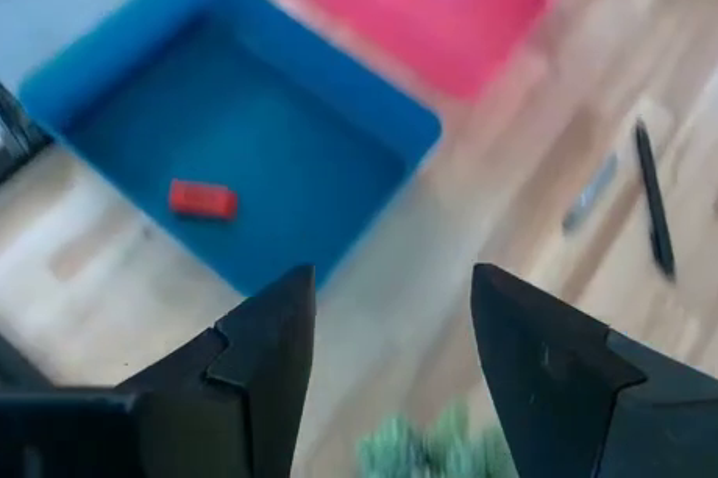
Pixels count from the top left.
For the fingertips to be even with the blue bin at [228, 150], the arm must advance 31.0 centimetres.
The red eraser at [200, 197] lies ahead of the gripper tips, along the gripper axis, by 27.2 centimetres.
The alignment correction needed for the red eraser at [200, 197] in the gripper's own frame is 13.2 centimetres to the left and 7.5 centimetres down.
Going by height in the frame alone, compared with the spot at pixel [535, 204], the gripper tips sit lower.
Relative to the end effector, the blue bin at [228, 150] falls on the left.
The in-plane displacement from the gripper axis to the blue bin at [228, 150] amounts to 11.7 centimetres to the left and 4.8 centimetres down.
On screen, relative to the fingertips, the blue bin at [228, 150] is higher.
